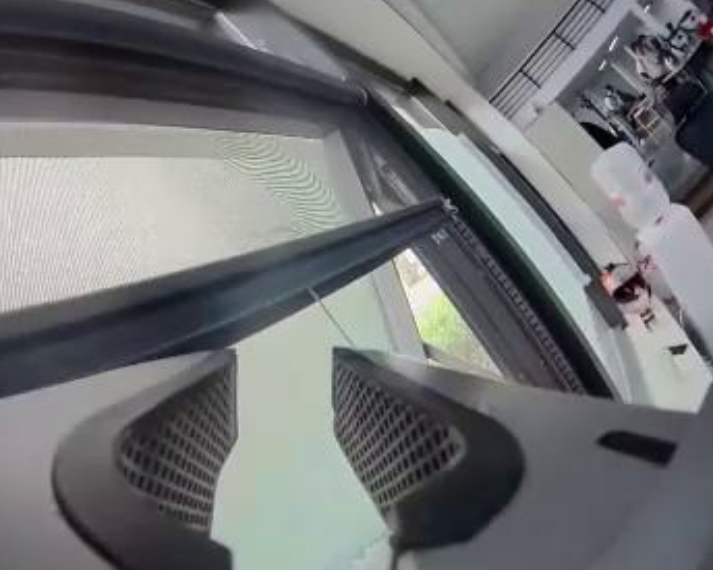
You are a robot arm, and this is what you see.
1. How far does pixel (372, 69) lie from the point of view of this shot in centimeters?
Close to 157cm.
2. Pixel (477, 40) or pixel (454, 359), which one's closer?
Pixel (454, 359) is closer.
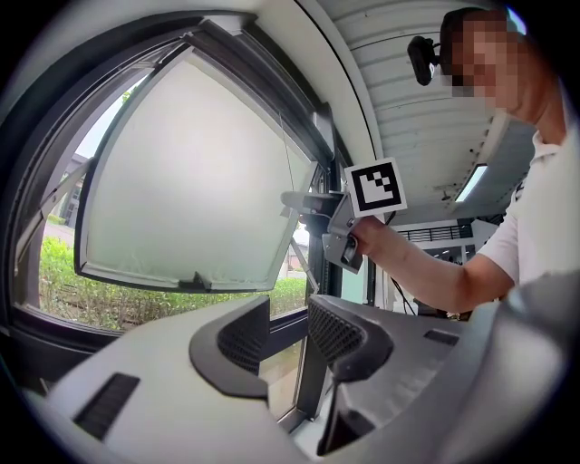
3. How far does pixel (250, 246) lie from the point of view of this shot in centimeters?
Close to 60cm.
4. Pixel (345, 138) or pixel (333, 209), which one's closer?
Pixel (333, 209) is closer.
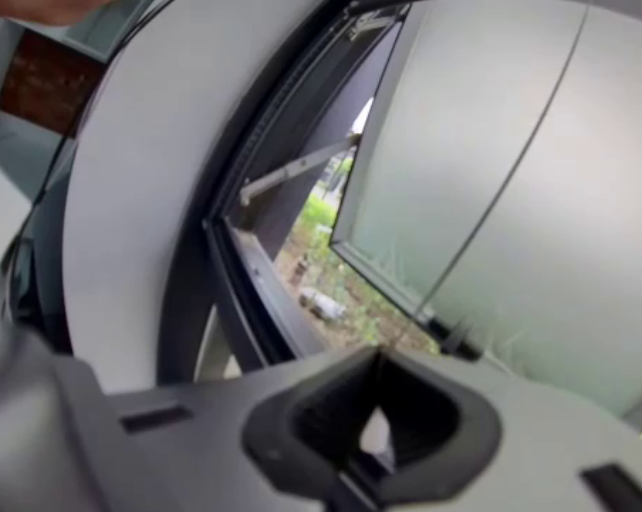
5. How far does pixel (493, 207) lie from the point of view of this shot in centimeters?
Close to 28cm.
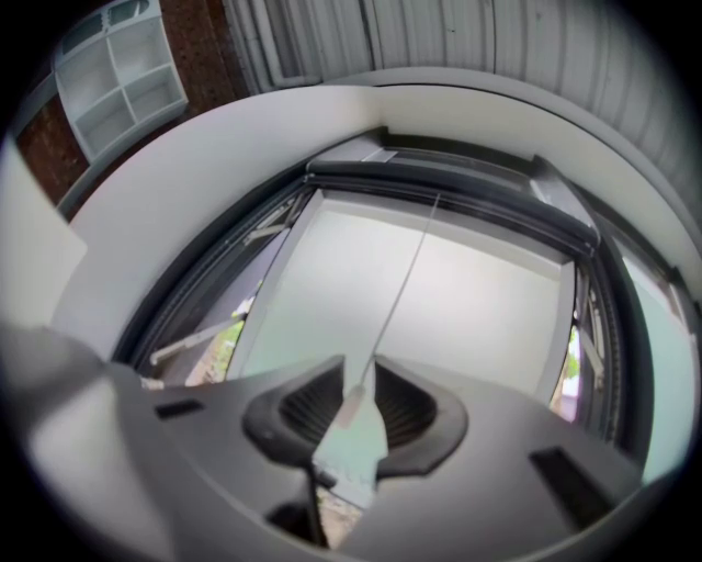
6. How far does pixel (344, 126) lie from the point of view of this shot in centimeters?
Close to 60cm.
